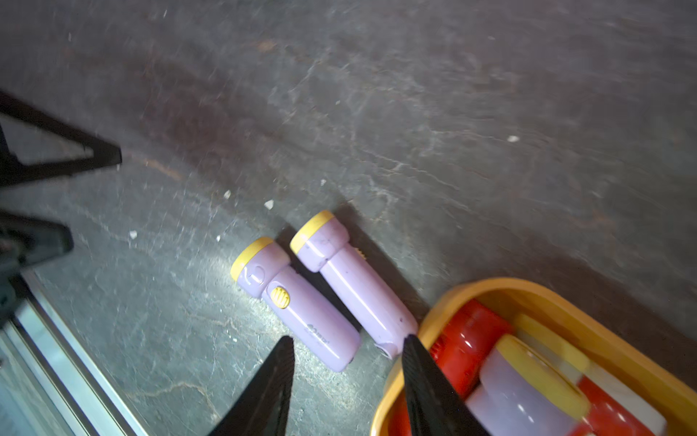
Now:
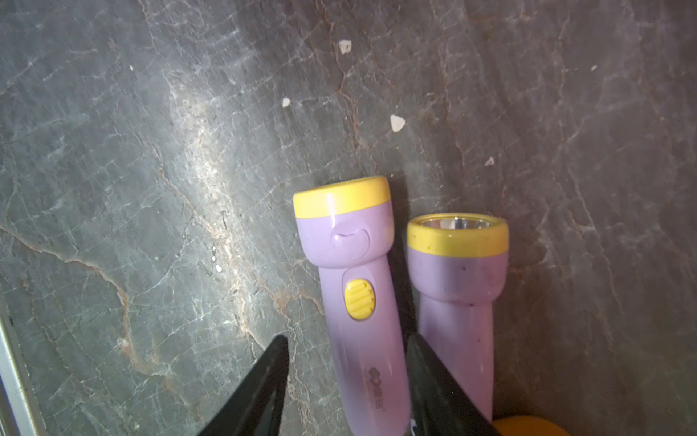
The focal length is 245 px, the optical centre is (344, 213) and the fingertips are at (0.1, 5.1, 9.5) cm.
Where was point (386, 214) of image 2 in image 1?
[271, 251]
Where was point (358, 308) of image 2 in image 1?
[280, 301]
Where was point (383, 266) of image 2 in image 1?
[288, 273]
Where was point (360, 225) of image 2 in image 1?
[254, 265]
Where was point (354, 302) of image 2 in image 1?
[277, 300]
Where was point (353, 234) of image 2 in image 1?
[254, 271]
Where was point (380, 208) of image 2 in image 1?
[261, 251]
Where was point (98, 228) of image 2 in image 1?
[174, 362]
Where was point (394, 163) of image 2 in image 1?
[281, 221]
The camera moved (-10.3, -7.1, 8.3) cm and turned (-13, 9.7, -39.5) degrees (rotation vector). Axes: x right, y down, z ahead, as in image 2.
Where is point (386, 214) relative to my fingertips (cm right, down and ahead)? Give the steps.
Match in image 1: (271, 251)
Lens distortion: small
Corrected for the turn = (271, 251) rotated by (13, -9.7, 39.5) degrees = (236, 125)
Shift in x = 236 − 386 = -150 px
Pixels from centre = 236 − 344 = -108 px
Depth = (focal length × move right − pixels from centre × move ahead) / shift = (245 × (-10.3) − (-108) × 8.3) / (-150) = (-2523.5 − (-896.4)) / (-150) = -1627.1 / (-150) = 10.8 cm
Right of the camera = (x − centre x) × depth / focal length = (386 − 344) × 10.8 / 245 = 1.9 cm
Down from the camera = (y − centre y) × depth / focal length = (214 − 213) × 10.8 / 245 = 0.0 cm
Offset = (right, down, depth) − fingertips = (1.9, 0.0, 10.8) − (0.1, 5.1, 9.5) = (1.8, -5.1, 1.3) cm
Between the fingers? no
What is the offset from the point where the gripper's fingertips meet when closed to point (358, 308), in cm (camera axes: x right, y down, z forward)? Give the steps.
Match in image 1: (280, 301)
Lens distortion: small
Corrected for the turn = (280, 301) rotated by (13, -9.7, 39.5) degrees = (213, 174)
Shift in x = 213 − 358 = -145 px
Pixels from centre = 213 − 344 = -131 px
Depth = (focal length × move right − pixels from centre × move ahead) / shift = (245 × (-10.3) − (-131) × 8.3) / (-145) = (-2523.5 − (-1087.3)) / (-145) = -1436.2 / (-145) = 9.9 cm
Right of the camera ≈ 0.6 cm
Down from the camera ≈ 3.5 cm
Offset = (right, down, depth) − fingertips = (0.6, 3.5, 9.9) − (0.1, 5.1, 9.5) = (0.5, -1.6, 0.4) cm
Between the fingers? maybe
